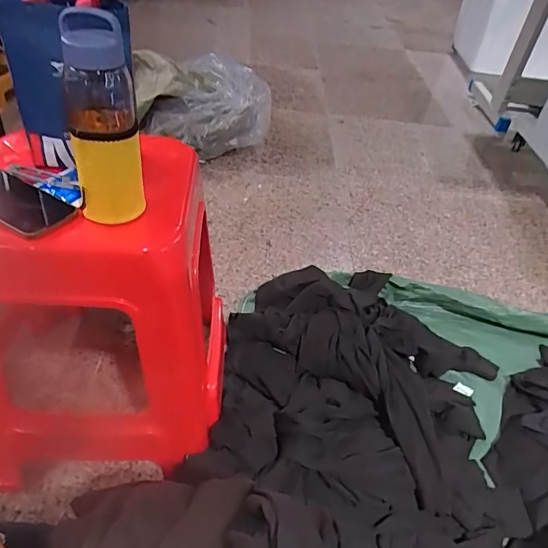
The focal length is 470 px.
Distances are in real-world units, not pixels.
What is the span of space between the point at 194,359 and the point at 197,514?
271 millimetres

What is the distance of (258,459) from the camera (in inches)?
30.22

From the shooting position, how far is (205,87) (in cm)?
136.5

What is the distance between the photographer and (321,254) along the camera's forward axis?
131.8 centimetres

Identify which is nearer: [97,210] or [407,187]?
[97,210]

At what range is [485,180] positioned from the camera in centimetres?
184.3

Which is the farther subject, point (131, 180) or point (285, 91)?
point (285, 91)

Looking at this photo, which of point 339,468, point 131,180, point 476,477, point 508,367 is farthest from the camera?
point 508,367

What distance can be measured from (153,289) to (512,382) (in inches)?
33.99

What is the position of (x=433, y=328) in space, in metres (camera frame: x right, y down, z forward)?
(0.394, 0.135, 1.166)

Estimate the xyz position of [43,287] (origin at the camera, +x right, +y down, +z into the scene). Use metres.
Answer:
(-0.281, 0.016, 0.576)

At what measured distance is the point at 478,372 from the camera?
1.063 m

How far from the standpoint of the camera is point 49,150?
0.616 metres

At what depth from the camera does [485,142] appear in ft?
6.355

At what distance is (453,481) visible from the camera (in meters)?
0.851

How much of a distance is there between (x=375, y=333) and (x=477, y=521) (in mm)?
389

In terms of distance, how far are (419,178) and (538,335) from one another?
0.708m

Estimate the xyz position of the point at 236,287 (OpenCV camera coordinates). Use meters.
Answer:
(-0.093, 0.032, 1.179)

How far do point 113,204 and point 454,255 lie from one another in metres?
1.084

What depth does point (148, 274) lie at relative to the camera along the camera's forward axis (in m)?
0.571

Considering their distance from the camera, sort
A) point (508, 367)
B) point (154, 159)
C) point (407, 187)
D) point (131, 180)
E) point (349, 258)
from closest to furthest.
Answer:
point (131, 180) < point (154, 159) < point (508, 367) < point (349, 258) < point (407, 187)

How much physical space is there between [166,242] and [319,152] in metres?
1.176
